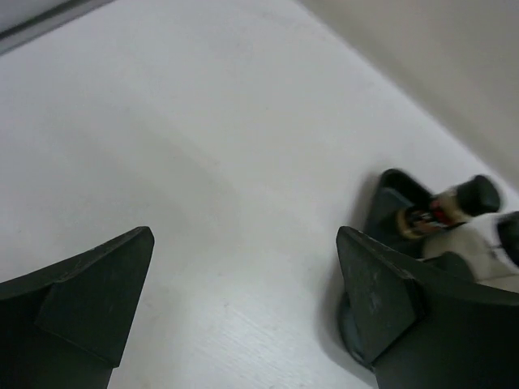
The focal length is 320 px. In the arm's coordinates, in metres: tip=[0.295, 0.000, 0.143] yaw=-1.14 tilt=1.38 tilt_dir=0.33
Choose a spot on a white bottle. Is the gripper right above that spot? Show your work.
White bottle: at (487, 242)
Going straight down, the gripper lands at: (178, 286)
Error right in the picture: about 0.290 m
Error up in the picture: about 0.052 m
Picture right, in the arm's axes = (cos(yaw), sin(yaw)) = (cos(-1.14), sin(-1.14)) = (0.418, -0.909)
Picture up, in the arm's axes = (-sin(yaw), cos(yaw)) = (0.909, 0.418)
Move = error right * picture right + error up * picture up = 0.290 * (0.418, -0.909) + 0.052 * (0.909, 0.418) = (0.168, -0.242) m
New position = tip + move = (0.295, 0.000) + (0.168, -0.242) = (0.463, -0.242) m
Distance to move = sqrt(0.168^2 + (-0.242)^2) = 0.295 m
Lined up (within 0.02 m)? 0.295 >= 0.02, so no
